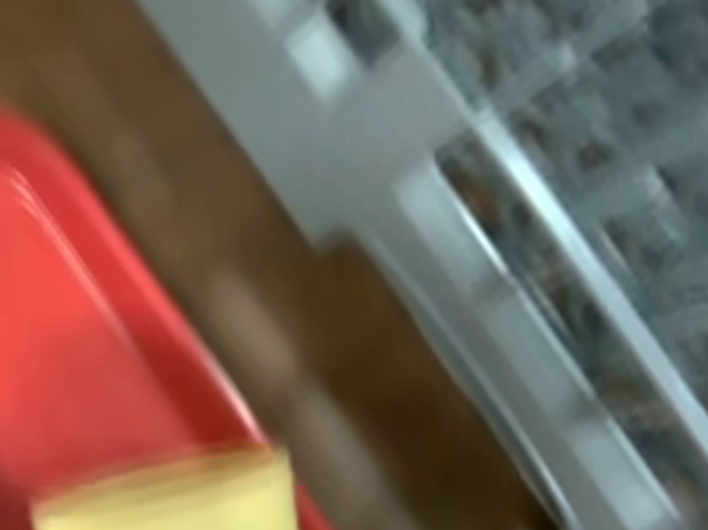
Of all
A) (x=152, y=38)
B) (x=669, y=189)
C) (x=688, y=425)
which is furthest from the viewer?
(x=669, y=189)

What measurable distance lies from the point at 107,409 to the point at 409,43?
0.153 m

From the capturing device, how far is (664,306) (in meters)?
0.405

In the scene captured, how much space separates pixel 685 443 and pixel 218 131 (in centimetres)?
20.0

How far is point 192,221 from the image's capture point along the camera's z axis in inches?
12.60

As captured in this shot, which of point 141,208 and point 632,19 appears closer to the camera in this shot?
point 141,208

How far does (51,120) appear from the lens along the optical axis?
0.305 metres

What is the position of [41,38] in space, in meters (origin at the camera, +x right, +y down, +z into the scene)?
(-0.117, -0.085, 0.313)

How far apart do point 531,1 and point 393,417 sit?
209 millimetres

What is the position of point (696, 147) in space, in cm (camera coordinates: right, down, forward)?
(16.5, -5.7, 44.0)

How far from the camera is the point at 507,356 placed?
0.302m

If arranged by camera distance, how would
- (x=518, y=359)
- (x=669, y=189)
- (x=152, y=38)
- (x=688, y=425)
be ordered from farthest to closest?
(x=669, y=189), (x=152, y=38), (x=518, y=359), (x=688, y=425)

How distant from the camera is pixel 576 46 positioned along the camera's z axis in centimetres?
42.2

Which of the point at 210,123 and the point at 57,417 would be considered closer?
the point at 57,417

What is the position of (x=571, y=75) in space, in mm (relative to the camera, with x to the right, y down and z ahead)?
(100, -89, 417)

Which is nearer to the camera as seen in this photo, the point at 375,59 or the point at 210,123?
the point at 375,59

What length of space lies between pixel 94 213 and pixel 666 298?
0.262 meters

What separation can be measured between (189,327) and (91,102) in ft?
0.314

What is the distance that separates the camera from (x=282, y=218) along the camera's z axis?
33.9 centimetres

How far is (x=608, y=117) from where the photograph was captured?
0.422m

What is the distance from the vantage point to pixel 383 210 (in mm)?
301

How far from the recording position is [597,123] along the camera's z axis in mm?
419

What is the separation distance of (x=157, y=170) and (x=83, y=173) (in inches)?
1.11
